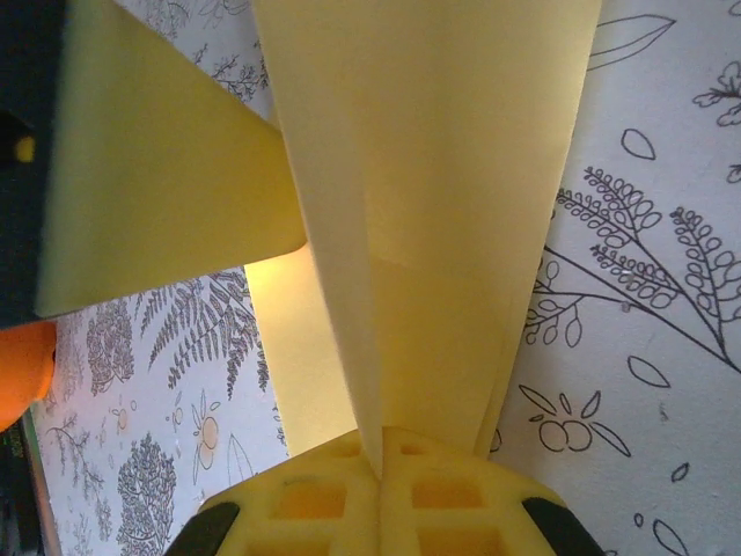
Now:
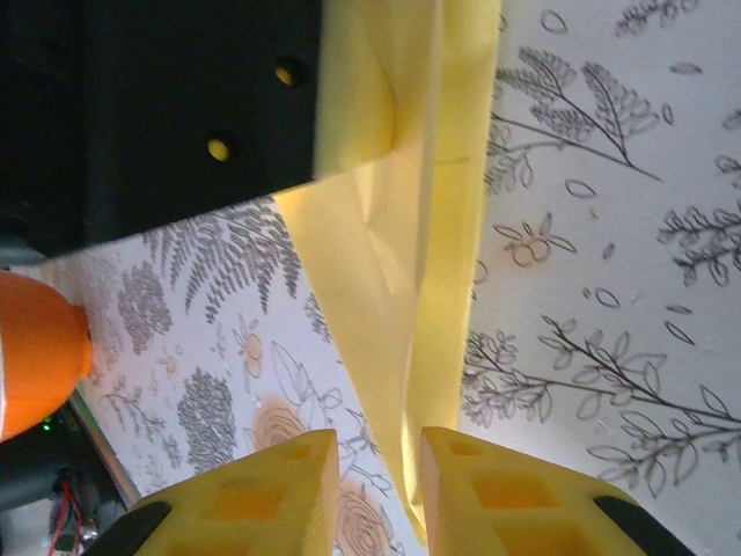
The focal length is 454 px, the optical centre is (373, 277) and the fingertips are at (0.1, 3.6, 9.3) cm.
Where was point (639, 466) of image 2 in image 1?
out of view
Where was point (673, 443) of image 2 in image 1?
out of view
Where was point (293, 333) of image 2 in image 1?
[255, 432]
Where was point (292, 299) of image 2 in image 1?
[261, 392]
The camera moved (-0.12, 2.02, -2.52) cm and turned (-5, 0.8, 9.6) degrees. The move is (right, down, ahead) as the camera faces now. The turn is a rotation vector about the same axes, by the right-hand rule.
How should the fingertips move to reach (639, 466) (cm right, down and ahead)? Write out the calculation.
Same point in image 1: out of view, so can't triangulate
Estimated depth ≈ 9.1 cm
Right of the camera = (x - centre x) * depth / focal length = (639 - 373) * 9.1 / 454 = 5.3 cm
Down from the camera = (y - centre y) * depth / focal length = (466 - 277) * 9.1 / 454 = 3.8 cm
From the fingertips = (right, down, depth) - fingertips = (5.3, 3.8, 9.1) - (0.1, 3.6, 9.3) = (5.2, 0.2, -0.2) cm
Between the fingers? no
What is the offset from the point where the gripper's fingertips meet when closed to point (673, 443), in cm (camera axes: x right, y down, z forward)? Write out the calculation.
Same point in image 1: out of view, so can't triangulate
Estimated depth ≈ 8.7 cm
Right of the camera = (x - centre x) * depth / focal length = (673 - 373) * 8.7 / 454 = 5.7 cm
Down from the camera = (y - centre y) * depth / focal length = (443 - 277) * 8.7 / 454 = 3.2 cm
From the fingertips = (right, down, depth) - fingertips = (5.7, 3.2, 8.7) - (0.1, 3.6, 9.3) = (5.6, -0.4, -0.6) cm
Between the fingers? no
